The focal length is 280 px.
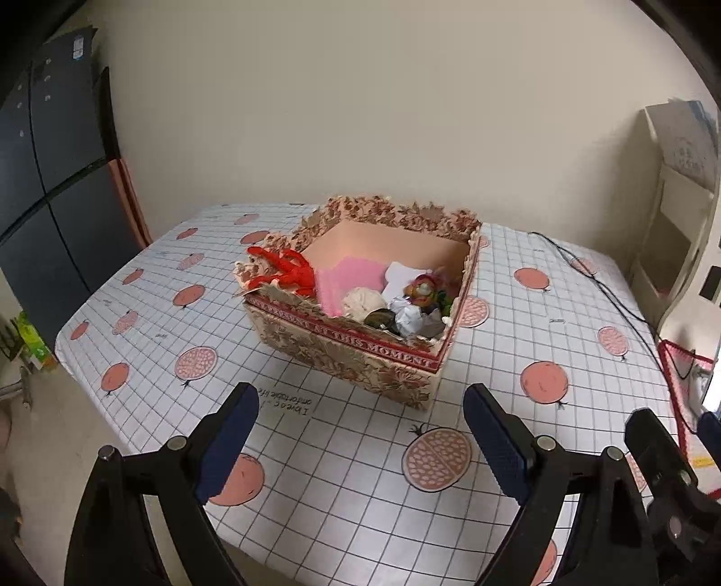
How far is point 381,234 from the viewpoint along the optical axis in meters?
0.427

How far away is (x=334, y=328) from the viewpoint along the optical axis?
0.239 metres

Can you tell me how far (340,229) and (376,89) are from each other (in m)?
0.381

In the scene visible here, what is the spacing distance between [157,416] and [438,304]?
383 millimetres

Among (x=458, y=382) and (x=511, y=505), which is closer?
(x=511, y=505)

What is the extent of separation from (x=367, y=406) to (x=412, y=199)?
535 millimetres

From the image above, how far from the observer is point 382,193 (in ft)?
2.160

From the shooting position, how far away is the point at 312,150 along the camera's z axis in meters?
0.646

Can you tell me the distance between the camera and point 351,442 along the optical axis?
0.807ft

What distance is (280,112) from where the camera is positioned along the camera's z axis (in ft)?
1.956

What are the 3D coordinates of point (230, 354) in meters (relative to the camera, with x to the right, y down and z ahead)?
(-0.172, 0.059, 0.339)

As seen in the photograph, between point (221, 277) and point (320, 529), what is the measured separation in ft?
1.489

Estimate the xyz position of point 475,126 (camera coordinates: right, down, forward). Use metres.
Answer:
(0.250, -0.396, 0.462)

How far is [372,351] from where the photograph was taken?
232mm

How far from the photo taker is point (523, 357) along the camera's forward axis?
0.298m

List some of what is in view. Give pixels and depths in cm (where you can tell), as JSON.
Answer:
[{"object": "bench", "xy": [343, 478], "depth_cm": 21.9}, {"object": "fridge", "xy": [49, 180]}]

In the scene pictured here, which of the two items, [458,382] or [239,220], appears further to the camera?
[239,220]

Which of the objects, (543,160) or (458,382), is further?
(543,160)
